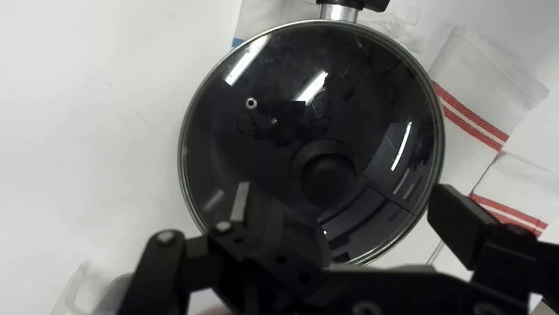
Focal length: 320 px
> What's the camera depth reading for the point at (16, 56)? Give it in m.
0.34 m
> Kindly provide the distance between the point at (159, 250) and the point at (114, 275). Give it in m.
0.40 m
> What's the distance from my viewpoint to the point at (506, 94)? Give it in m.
0.41 m
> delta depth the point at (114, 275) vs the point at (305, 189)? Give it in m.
0.17 m
